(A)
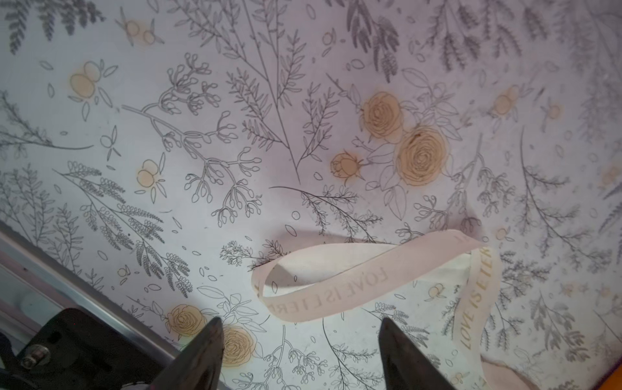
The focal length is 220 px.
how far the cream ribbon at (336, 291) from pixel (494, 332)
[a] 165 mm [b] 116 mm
[a] 165 mm

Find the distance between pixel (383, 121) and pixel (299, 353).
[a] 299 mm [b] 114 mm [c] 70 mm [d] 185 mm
[d] 185 mm

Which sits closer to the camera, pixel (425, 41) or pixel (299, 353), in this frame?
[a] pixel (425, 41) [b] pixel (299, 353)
[a] pixel (425, 41)

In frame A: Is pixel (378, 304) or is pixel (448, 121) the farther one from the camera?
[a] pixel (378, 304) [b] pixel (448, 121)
[a] pixel (378, 304)

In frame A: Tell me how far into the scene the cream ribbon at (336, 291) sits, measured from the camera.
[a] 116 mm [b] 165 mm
[b] 165 mm

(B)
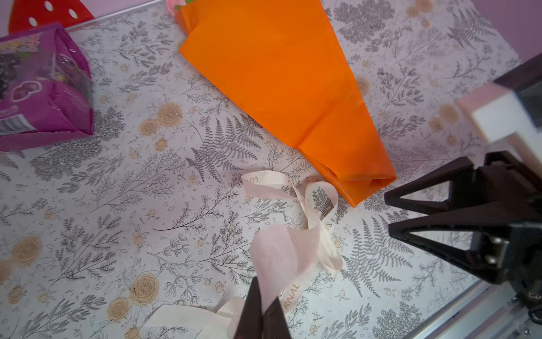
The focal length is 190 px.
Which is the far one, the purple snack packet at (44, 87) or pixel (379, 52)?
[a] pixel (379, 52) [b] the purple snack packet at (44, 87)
[a] pixel (379, 52)

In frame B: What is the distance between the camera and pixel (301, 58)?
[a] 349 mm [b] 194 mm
[a] 349 mm

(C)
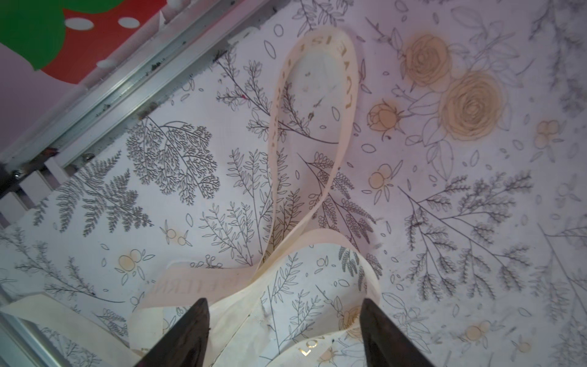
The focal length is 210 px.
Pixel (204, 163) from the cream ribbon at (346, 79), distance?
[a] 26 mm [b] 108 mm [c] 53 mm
[b] 108 mm

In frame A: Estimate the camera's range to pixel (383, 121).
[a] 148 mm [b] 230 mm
[a] 148 mm

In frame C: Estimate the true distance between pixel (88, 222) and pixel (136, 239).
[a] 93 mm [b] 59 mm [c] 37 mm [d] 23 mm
[c] 37 mm

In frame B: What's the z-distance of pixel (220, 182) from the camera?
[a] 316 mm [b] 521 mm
[a] 316 mm

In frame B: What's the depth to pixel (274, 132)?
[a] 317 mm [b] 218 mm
[a] 317 mm

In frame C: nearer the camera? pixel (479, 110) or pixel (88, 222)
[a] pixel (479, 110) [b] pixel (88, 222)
[a] pixel (479, 110)

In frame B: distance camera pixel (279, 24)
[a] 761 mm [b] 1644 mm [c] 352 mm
[c] 352 mm

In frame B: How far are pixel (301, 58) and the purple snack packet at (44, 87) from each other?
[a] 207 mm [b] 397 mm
[b] 397 mm

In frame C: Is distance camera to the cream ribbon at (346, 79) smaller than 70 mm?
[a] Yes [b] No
[b] No

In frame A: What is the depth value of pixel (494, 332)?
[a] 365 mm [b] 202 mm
[b] 202 mm

